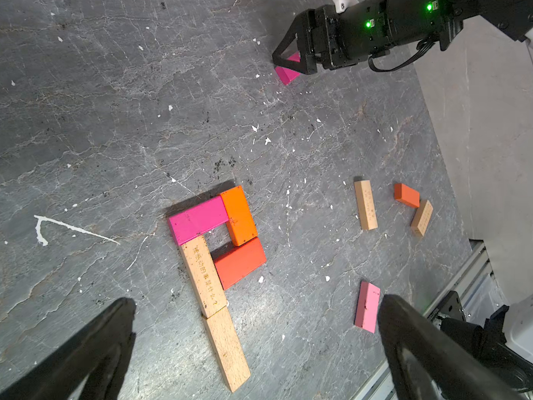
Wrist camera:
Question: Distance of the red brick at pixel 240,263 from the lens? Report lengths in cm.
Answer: 28.7 centimetres

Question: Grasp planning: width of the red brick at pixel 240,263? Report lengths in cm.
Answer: 3.4 centimetres

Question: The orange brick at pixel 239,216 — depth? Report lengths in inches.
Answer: 11.6 inches

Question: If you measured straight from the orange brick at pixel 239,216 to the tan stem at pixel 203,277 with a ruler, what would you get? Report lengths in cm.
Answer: 7.1 centimetres

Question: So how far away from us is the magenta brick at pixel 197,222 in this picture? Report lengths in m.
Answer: 0.269 metres

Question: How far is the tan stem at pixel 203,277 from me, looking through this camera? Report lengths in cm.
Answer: 26.4 centimetres

